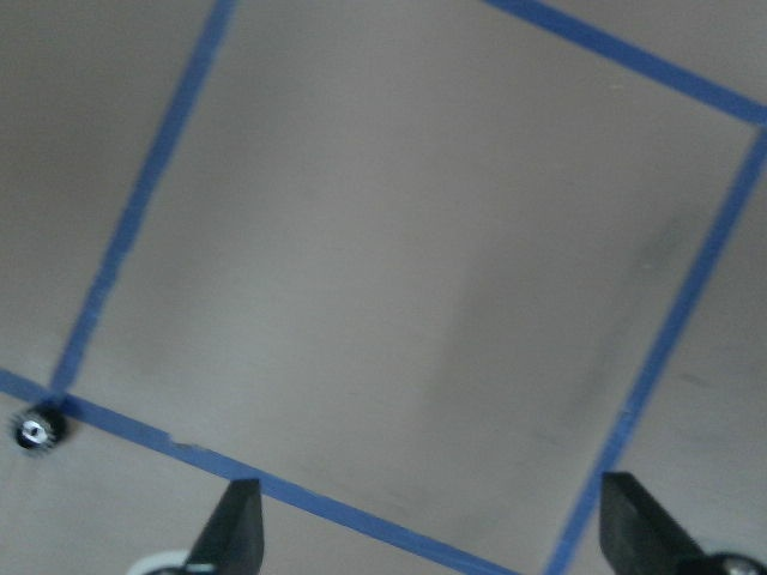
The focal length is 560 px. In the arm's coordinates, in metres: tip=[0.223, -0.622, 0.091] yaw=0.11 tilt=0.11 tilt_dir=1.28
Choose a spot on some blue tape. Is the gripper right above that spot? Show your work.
Blue tape: at (734, 101)
Going straight down, the gripper lands at: (405, 412)
Gap right in the picture ~ 0.148 m
Gap up in the picture ~ 0.137 m
Picture right, in the arm's axes = (cos(yaw), sin(yaw)) = (cos(0.11), sin(0.11)) = (0.994, 0.110)
Picture up, in the arm's axes = (-sin(yaw), cos(yaw)) = (-0.110, 0.994)
Move = gap right * picture right + gap up * picture up = 0.148 * (0.994, 0.110) + 0.137 * (-0.110, 0.994) = (0.132, 0.152) m
Target = tip + move = (0.223, -0.622) + (0.132, 0.152) = (0.355, -0.470) m
Length of the move = sqrt(0.132**2 + 0.152**2) = 0.201 m
Lined up (within 0.02 m)? 0.201 >= 0.02, so no
